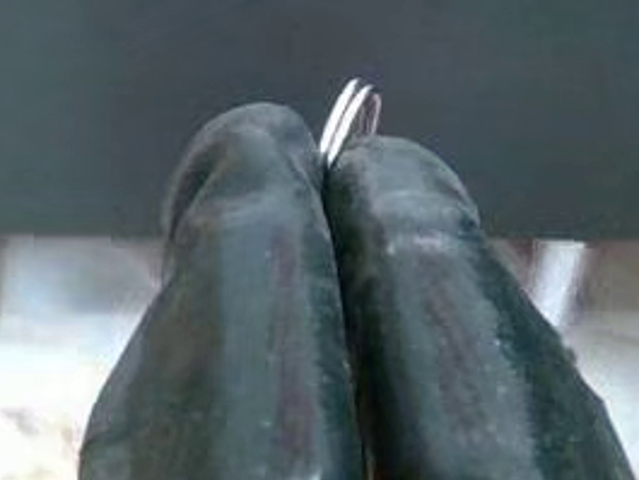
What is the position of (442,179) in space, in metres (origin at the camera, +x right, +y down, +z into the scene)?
(0.010, -0.005, 0.083)

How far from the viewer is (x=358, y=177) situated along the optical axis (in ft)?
0.270

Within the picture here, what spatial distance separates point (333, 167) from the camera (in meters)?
0.090

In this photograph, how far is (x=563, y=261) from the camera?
3.445 ft

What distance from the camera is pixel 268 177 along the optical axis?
0.076m

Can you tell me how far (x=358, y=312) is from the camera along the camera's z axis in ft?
0.223

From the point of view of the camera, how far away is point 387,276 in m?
0.068

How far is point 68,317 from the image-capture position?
44.26 inches

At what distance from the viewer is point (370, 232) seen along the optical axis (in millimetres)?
73

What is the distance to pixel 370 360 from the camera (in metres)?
0.064
